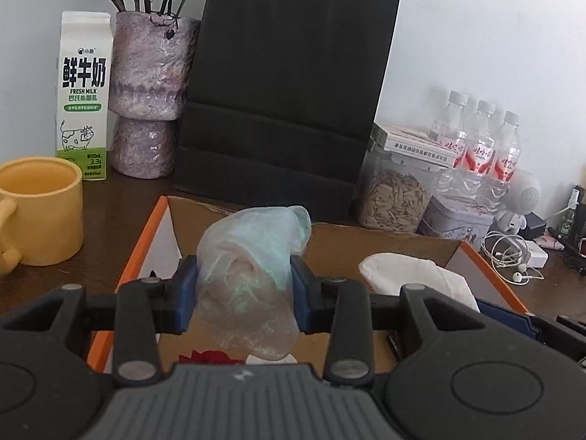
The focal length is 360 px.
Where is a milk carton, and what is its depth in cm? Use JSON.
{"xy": [84, 98], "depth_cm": 44.2}
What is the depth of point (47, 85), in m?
0.61
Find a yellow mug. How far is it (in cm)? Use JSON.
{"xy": [35, 217], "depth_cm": 27.9}
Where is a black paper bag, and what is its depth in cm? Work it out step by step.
Pixel: (285, 83)
Opposite edges: (190, 73), (376, 111)
Apparent size = sqrt((376 - 190)^2 + (111 - 73)^2) = 190 px
Physical size ≈ 25.3 cm
Depth = focal length * physical size / apparent size = 360 * 25.3 / 190 = 47.9 cm
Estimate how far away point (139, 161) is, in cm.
52.2
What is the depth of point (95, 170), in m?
0.49
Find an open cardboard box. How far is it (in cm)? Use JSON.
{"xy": [344, 234], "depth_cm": 34.4}
